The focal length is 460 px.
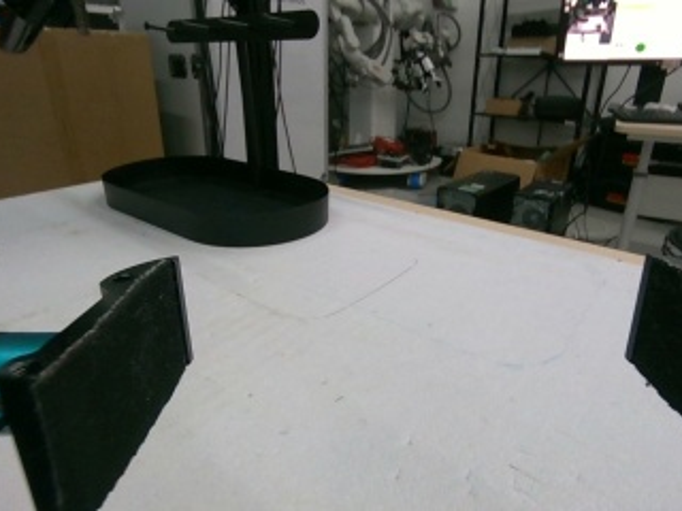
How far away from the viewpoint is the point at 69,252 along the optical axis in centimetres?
40.4

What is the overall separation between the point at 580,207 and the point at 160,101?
2.46 meters

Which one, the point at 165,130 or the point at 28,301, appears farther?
the point at 165,130

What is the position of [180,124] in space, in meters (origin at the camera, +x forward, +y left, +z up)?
(2.579, 0.884, 0.723)

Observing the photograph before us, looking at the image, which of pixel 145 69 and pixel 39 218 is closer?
pixel 39 218

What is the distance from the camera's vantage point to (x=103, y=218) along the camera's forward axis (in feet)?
1.60

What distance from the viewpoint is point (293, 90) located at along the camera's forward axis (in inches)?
94.31

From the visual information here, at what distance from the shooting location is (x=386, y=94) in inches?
130.20

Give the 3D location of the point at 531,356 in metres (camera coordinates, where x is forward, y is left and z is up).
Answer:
(0.257, -0.108, -0.057)

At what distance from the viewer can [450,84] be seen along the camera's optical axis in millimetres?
3430

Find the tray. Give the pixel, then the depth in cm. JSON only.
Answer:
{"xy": [216, 203], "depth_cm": 52.9}

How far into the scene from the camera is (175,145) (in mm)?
2664

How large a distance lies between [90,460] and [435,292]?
285mm

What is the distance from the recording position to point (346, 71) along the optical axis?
3.13m

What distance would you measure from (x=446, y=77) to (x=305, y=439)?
3.59 metres

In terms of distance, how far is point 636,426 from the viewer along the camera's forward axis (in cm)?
20.7

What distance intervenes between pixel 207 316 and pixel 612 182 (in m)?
2.77

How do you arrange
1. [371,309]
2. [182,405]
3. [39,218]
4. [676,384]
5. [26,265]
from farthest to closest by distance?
[39,218] → [26,265] → [371,309] → [182,405] → [676,384]
